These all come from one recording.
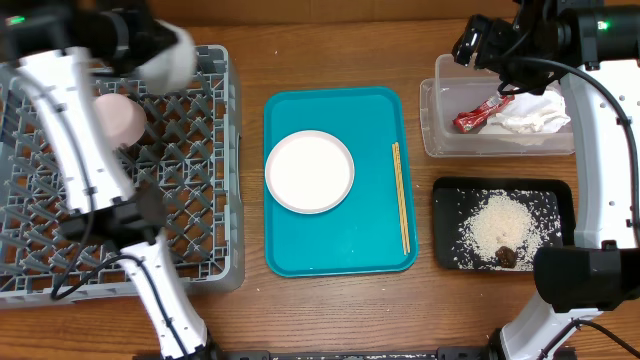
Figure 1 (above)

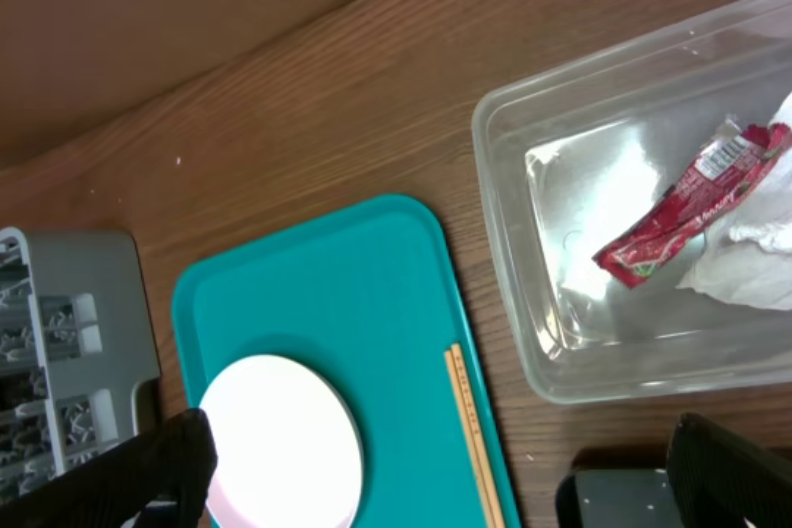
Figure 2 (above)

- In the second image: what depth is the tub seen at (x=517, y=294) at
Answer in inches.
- 11.0 inches
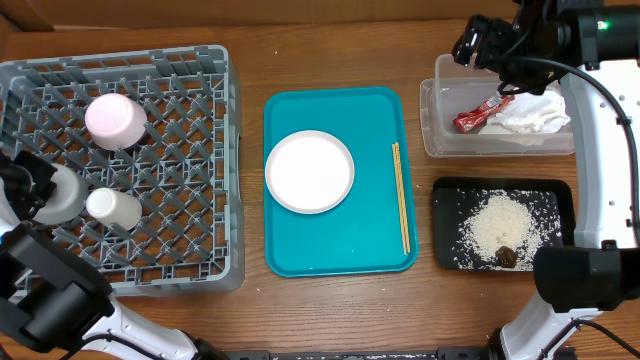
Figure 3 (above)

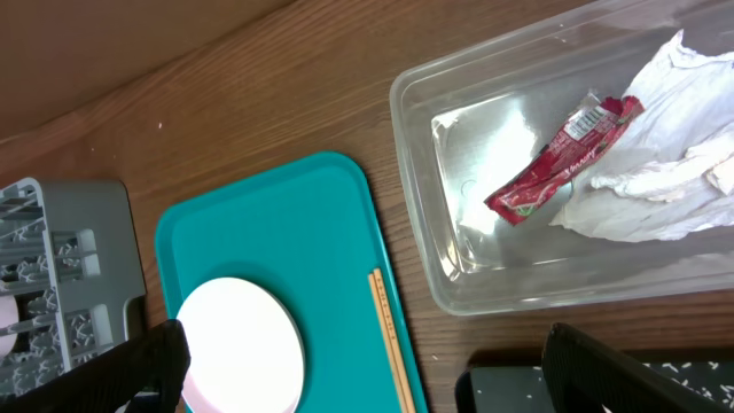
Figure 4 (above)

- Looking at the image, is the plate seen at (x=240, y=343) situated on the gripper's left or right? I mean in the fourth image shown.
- left
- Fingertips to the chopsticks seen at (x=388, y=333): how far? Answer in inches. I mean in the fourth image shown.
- 11.9 inches
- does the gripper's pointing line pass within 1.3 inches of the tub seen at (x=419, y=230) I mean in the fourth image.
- no
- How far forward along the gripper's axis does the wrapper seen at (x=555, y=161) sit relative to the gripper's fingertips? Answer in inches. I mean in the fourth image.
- 9.1 inches
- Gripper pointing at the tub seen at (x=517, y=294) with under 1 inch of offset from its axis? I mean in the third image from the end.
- no
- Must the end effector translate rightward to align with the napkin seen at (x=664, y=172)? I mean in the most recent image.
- yes
